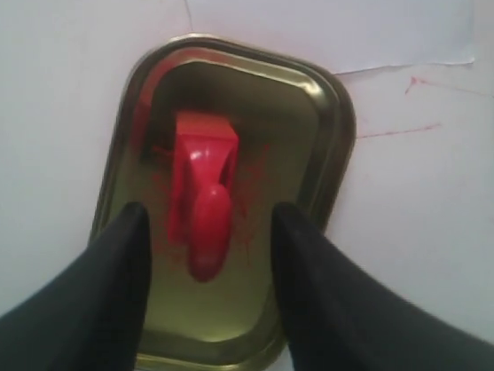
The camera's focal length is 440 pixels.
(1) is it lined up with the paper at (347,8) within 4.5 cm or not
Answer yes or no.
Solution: no
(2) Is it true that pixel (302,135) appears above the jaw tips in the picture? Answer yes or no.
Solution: yes
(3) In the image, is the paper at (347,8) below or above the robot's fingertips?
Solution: above
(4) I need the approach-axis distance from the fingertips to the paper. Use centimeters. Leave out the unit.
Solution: 6.8
